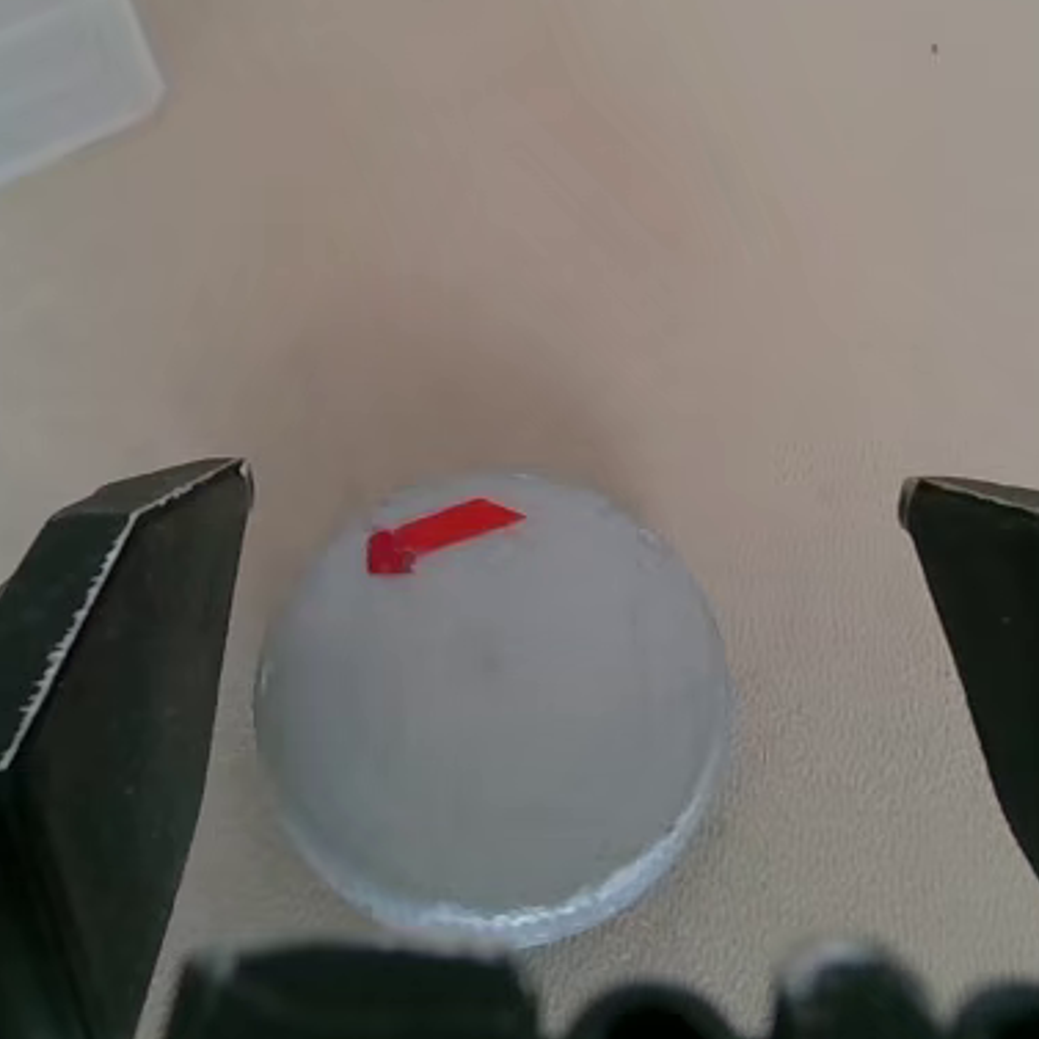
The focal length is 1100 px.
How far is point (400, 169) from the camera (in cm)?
16.6
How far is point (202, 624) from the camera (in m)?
0.087
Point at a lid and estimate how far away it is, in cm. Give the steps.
Location: (491, 704)
Endpoints: (324, 881), (661, 544)
Span in the image = sqrt((661 - 324)^2 + (881 - 544)^2) = 477 px
Real span: about 4.5 cm
Depth = focal length * real span / span in the image = 1100 * 4.5 / 477 = 10.4 cm
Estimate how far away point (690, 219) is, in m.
0.160
